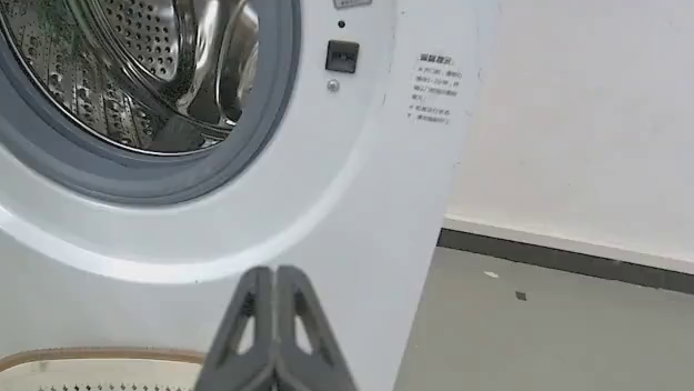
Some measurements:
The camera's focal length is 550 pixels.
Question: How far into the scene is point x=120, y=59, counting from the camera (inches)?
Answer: 33.8

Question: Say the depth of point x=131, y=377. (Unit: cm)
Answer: 56.0

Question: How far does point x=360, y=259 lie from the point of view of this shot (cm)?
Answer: 47.6

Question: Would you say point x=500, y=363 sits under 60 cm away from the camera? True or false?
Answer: False

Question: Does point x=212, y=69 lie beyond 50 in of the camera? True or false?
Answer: False

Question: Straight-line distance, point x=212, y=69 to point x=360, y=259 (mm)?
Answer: 484

